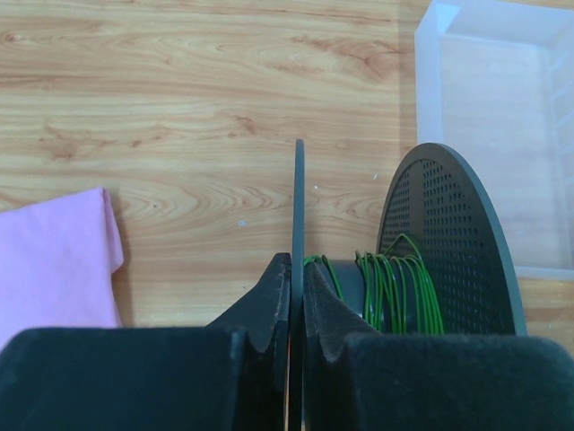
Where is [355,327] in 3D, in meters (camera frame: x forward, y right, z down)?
(0.082, 0.015, 0.024)

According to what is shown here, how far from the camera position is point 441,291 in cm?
15.1

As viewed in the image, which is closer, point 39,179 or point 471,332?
point 471,332

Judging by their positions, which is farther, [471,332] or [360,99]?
[360,99]

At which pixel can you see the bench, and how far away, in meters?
(136, 108), 0.407 meters

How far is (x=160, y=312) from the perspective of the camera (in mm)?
357

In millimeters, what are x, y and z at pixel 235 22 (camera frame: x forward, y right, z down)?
(443, -58, -219)

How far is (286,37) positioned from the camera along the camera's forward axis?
0.44m

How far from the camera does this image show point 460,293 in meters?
0.14

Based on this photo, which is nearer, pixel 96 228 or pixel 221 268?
pixel 96 228

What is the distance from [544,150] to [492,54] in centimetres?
13.1

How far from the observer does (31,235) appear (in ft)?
1.08

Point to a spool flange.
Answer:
(298,206)

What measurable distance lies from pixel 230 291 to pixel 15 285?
0.571 ft

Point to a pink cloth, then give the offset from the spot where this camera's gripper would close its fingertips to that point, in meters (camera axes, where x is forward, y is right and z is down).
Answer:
(10,269), offset (0.169, -0.229, 0.024)

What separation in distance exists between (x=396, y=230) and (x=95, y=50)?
387mm

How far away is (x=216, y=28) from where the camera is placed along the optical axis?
1.440 feet

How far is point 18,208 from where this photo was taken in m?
0.34

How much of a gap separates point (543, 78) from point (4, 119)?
599 millimetres

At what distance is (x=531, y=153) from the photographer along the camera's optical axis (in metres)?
0.43
